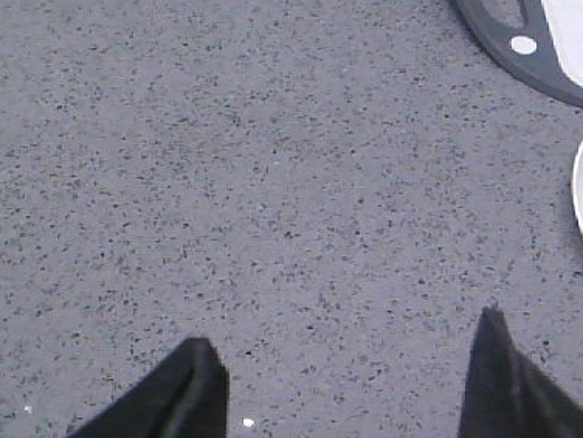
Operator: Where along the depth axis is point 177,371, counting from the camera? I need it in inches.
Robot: Approximately 4.1 in
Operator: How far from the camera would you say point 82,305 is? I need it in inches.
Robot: Approximately 13.7 in
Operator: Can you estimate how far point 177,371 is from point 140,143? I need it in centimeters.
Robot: Approximately 31.5 cm
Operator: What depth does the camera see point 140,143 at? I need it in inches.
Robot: Approximately 16.1 in
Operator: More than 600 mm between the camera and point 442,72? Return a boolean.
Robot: False
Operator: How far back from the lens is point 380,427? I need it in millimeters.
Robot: Approximately 305 mm
